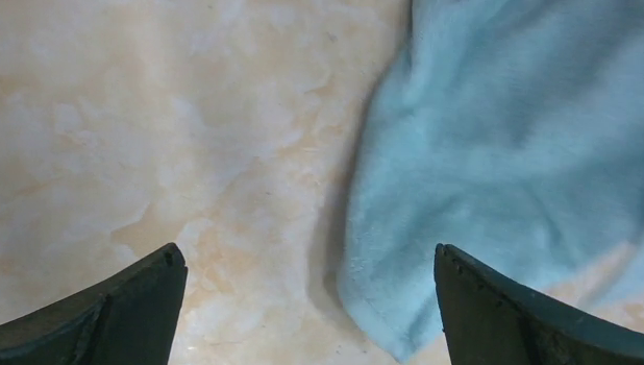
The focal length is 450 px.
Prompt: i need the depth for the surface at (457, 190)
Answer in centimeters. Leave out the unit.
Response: 33.3

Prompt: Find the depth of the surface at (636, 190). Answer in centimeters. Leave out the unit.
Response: 35.7

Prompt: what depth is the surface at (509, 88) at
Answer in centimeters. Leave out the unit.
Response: 34.0

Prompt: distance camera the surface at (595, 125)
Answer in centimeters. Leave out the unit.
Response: 34.4

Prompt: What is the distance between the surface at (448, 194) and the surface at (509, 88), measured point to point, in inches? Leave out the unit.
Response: 3.6

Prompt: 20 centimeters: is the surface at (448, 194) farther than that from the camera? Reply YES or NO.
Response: YES.

